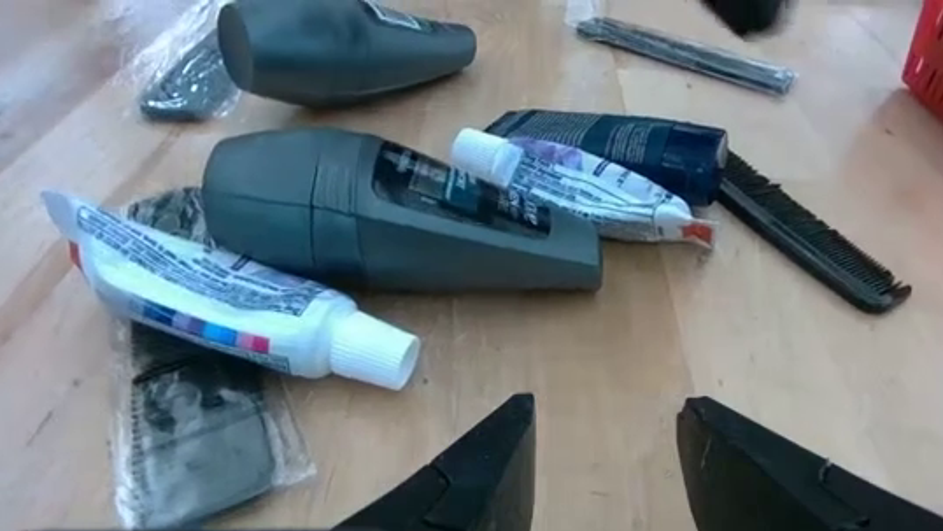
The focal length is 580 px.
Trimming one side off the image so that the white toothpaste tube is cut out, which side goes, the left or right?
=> left
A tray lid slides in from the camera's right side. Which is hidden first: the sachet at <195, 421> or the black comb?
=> the black comb
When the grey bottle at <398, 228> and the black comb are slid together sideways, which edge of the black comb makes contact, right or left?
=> left
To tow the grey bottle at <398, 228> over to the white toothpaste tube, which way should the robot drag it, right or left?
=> left
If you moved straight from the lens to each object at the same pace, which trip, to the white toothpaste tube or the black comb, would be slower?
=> the black comb
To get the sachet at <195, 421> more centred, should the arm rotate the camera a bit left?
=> yes
